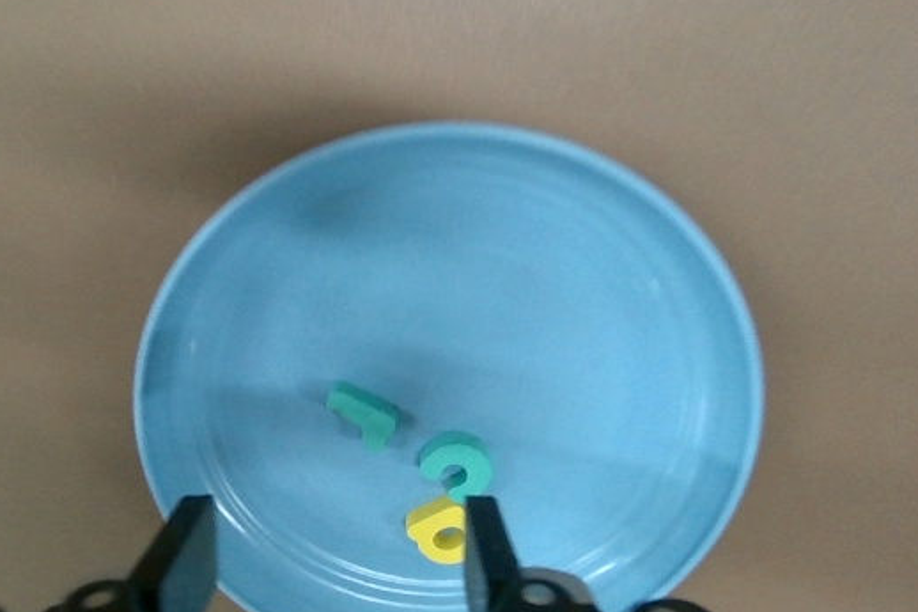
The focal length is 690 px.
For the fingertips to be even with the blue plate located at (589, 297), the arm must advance 6.3 centimeters.
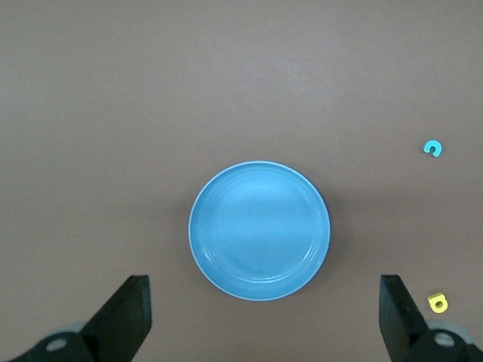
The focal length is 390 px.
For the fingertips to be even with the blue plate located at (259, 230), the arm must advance 38.8 centimeters.
